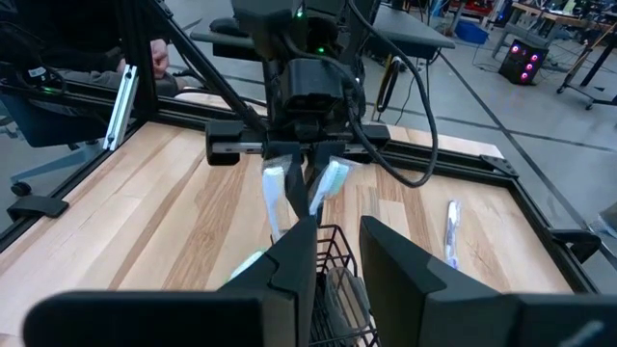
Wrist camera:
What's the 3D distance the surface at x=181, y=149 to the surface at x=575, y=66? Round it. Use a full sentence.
Going straight from the surface at x=181, y=149 to the surface at x=575, y=66 covers 593 cm.
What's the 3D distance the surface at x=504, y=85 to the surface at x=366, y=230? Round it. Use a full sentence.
Going straight from the surface at x=504, y=85 to the surface at x=366, y=230 covers 512 cm.
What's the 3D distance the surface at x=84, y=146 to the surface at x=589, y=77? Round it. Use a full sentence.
Going straight from the surface at x=84, y=146 to the surface at x=589, y=77 covers 607 cm.
